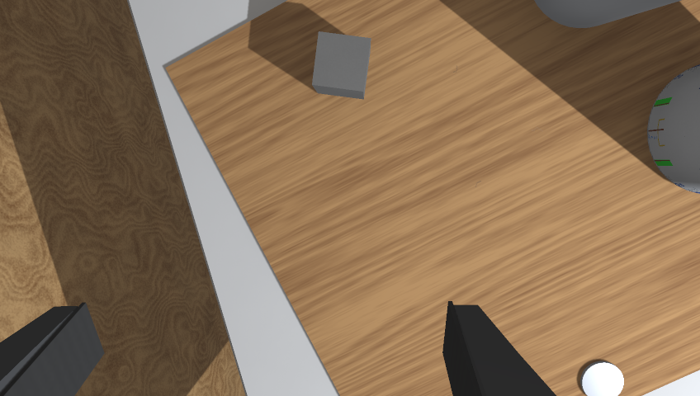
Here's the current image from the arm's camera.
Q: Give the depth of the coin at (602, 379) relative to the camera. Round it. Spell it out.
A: twenty-five centimetres
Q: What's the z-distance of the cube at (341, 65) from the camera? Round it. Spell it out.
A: twenty-two centimetres
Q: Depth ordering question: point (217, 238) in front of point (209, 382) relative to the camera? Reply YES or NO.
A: YES
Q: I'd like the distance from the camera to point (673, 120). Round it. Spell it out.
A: twenty-two centimetres
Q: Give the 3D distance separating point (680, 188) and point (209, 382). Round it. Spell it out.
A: seventy-four centimetres
